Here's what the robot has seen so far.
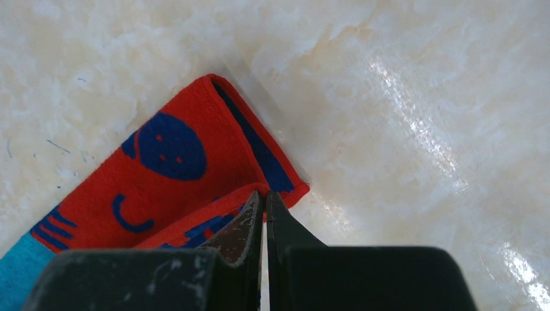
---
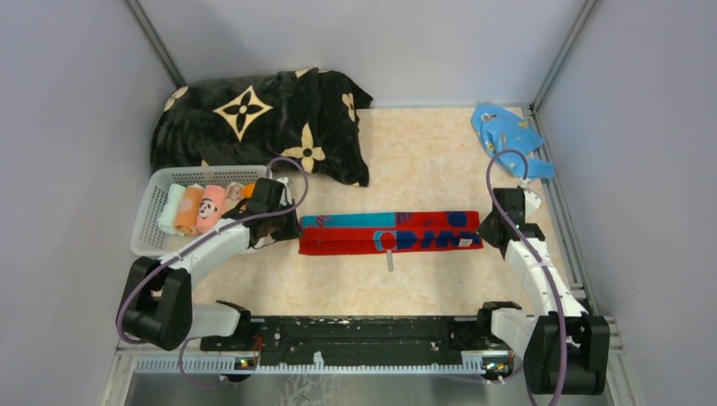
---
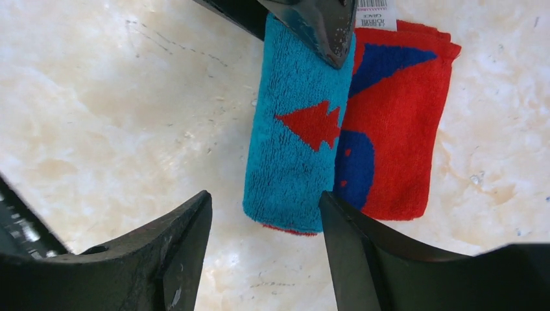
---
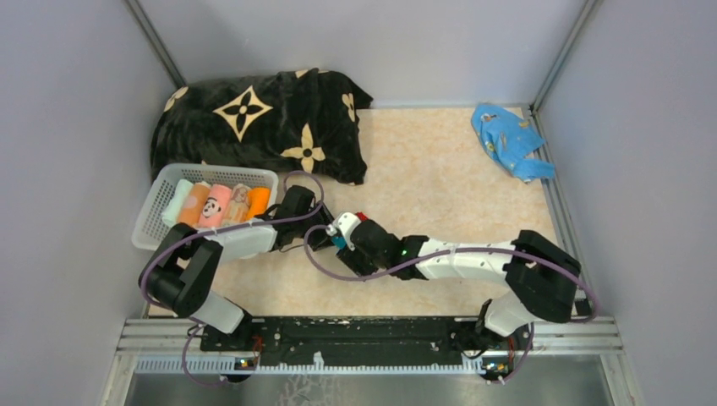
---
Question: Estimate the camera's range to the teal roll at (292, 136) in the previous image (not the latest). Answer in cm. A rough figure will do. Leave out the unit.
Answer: 15

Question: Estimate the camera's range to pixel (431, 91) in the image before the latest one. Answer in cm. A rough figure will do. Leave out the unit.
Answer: 18

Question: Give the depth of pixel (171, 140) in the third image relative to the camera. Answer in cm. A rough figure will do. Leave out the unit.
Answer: 19

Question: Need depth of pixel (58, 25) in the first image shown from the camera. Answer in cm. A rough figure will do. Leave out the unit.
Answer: 22

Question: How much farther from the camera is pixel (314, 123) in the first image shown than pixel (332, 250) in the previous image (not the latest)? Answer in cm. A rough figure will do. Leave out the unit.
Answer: 7

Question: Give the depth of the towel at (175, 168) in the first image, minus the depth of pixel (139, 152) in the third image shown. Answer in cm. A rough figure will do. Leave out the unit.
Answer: 3

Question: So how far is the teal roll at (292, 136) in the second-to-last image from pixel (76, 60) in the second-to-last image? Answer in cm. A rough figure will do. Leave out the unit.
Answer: 15

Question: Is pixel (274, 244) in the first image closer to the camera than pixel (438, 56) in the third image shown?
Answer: yes

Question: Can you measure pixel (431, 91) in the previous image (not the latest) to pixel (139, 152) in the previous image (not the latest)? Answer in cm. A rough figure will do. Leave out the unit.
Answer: 20

